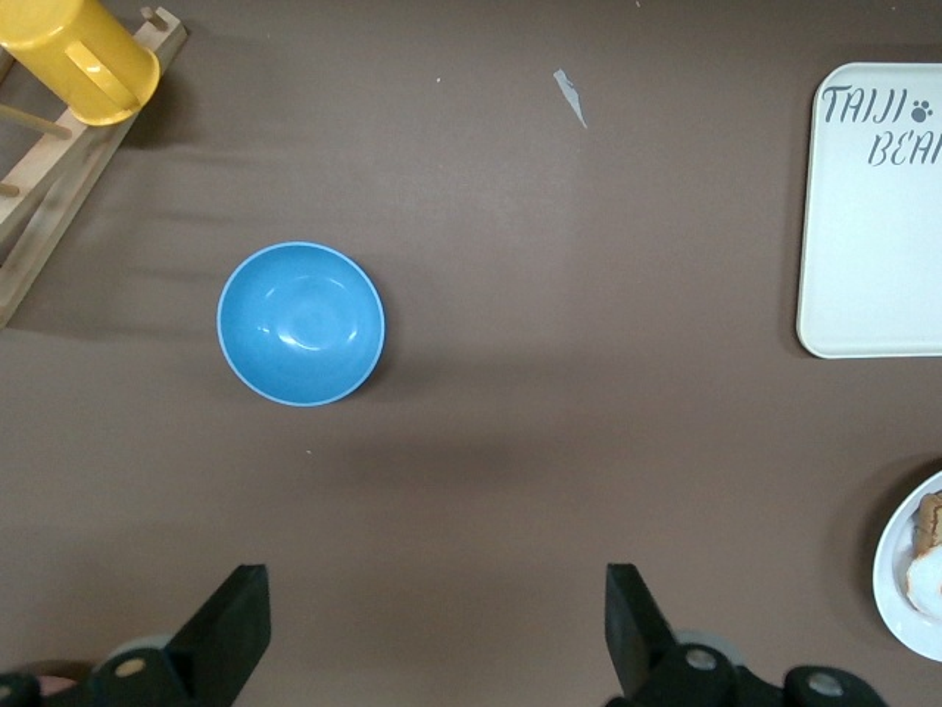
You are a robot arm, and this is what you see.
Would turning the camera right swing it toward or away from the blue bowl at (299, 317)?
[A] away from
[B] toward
[A]
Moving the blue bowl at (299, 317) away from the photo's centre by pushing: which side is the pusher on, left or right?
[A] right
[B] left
[A]
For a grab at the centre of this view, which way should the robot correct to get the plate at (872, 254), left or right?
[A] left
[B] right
[B]
